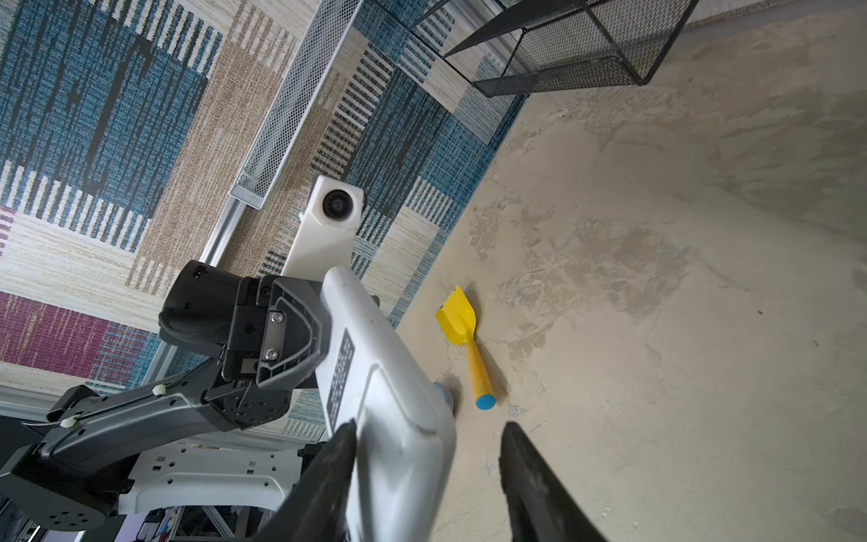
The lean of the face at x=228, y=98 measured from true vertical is 0 degrees.
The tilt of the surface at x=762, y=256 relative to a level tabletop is 0 degrees.
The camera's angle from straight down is 62 degrees.
